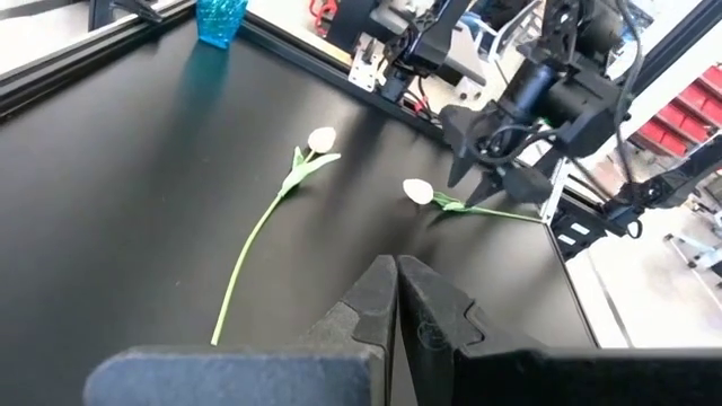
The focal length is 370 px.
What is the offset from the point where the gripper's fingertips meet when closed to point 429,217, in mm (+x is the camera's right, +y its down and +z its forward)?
(84, -4, 419)

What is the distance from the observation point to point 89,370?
23.0cm

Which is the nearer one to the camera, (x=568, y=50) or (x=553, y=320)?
(x=568, y=50)

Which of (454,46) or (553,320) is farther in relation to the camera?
(454,46)

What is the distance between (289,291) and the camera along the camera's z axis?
337 millimetres

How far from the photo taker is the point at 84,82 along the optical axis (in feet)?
1.276

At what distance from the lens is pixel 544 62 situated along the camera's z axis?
1.301 feet

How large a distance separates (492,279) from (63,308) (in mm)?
458

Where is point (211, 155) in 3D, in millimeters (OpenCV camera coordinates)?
(-171, -57, 407)

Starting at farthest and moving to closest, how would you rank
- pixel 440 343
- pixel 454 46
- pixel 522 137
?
pixel 454 46, pixel 522 137, pixel 440 343

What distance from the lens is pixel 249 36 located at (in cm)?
63.2

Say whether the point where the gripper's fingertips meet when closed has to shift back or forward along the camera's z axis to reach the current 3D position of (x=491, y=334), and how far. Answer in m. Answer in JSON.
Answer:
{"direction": "back", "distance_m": 0.048}

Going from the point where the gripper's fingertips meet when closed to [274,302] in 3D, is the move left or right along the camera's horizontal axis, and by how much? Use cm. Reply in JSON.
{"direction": "left", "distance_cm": 8.9}

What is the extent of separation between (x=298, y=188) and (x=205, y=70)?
236 mm

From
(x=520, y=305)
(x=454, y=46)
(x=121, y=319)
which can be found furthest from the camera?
(x=454, y=46)

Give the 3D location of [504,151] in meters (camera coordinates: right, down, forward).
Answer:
(0.173, -0.067, 0.450)

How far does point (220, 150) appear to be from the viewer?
418 millimetres

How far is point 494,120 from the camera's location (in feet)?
1.438

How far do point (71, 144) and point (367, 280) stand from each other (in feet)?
1.222

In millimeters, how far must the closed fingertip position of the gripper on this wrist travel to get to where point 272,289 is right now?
246

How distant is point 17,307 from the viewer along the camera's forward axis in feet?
0.769

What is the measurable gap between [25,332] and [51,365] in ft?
0.093

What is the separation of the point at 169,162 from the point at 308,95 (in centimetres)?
28.7

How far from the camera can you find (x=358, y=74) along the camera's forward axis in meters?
0.700

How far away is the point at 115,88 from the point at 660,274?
4071mm

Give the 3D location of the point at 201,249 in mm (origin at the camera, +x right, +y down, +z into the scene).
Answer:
(-144, 38, 323)

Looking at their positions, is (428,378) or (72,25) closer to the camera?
(428,378)
